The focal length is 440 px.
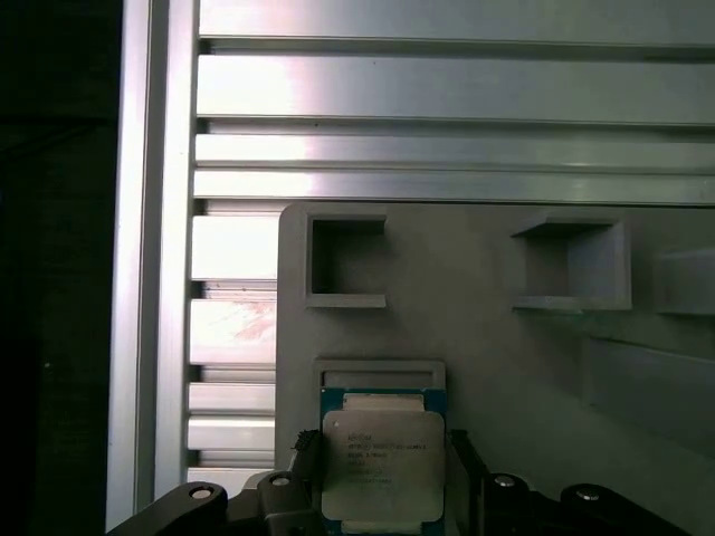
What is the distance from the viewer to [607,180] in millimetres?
215

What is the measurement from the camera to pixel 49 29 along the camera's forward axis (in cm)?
106.6

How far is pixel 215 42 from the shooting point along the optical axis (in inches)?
8.61

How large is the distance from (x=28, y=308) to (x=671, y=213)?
1.262 m

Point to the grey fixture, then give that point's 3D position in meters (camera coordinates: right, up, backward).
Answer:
(480, 336), at (0.058, -0.029, -0.204)

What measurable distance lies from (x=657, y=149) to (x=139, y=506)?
0.304 metres

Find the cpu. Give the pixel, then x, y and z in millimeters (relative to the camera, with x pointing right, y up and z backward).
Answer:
(382, 462), at (9, -66, -153)

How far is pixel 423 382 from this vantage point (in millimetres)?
192

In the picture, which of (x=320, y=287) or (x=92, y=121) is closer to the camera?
(x=320, y=287)

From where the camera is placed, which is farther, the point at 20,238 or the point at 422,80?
the point at 20,238

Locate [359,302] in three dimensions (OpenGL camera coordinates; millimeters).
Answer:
(1, -10, -166)

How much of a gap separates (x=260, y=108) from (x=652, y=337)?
21.6 centimetres

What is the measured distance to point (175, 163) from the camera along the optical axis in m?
0.214

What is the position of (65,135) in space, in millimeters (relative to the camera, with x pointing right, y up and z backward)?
(-692, 330, -1041)

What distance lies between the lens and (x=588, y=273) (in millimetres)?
187

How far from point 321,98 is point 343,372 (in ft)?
0.429

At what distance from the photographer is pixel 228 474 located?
0.206m

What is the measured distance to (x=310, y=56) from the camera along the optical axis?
21.6cm

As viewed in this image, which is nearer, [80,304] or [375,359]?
[375,359]
